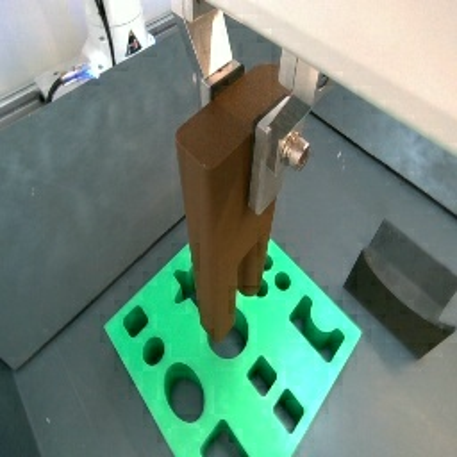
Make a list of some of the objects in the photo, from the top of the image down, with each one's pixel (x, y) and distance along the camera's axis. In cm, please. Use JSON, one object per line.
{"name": "black curved block", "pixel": [395, 279], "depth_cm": 43.2}
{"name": "green shape sorter board", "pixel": [295, 343], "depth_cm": 34.1}

